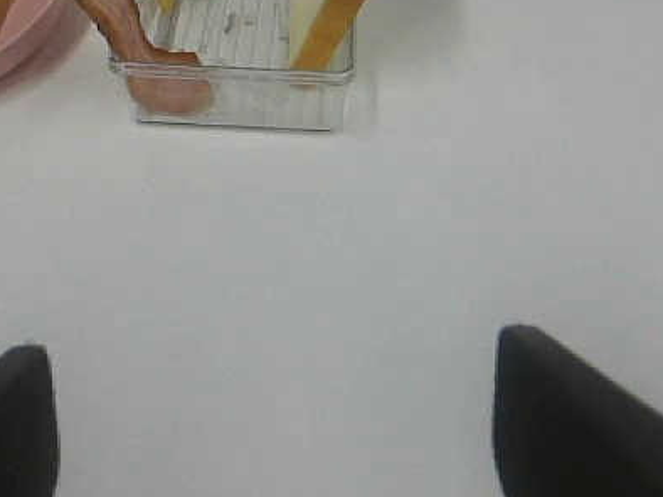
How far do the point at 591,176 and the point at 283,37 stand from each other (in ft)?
0.657

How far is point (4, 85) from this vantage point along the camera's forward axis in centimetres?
48.7

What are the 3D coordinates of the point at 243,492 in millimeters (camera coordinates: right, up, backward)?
(-37, -101, -358)

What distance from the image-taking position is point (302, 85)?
1.441 ft

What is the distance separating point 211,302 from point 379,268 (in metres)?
0.085

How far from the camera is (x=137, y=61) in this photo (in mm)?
437

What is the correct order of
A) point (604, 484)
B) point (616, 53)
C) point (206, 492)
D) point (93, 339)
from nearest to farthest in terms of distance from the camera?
point (604, 484)
point (206, 492)
point (93, 339)
point (616, 53)

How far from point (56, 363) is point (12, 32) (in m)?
0.233

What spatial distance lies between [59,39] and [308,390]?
0.926ft

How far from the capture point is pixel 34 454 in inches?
4.24

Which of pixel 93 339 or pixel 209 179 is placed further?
pixel 209 179

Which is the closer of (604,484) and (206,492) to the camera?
(604,484)

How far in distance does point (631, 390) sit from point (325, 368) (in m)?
0.135

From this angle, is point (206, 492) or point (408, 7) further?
point (408, 7)

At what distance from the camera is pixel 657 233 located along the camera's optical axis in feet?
1.464

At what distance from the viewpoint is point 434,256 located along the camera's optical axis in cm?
43.1

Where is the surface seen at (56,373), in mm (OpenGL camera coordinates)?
(-126, -57, -384)

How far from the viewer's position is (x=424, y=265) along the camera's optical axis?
16.84 inches

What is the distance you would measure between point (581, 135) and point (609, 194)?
42 mm

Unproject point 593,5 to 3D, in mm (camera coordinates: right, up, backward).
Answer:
(168, 157, -549)

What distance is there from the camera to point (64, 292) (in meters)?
0.408

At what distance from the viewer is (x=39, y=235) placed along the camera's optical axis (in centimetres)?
42.7

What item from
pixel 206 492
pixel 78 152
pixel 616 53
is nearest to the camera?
pixel 206 492
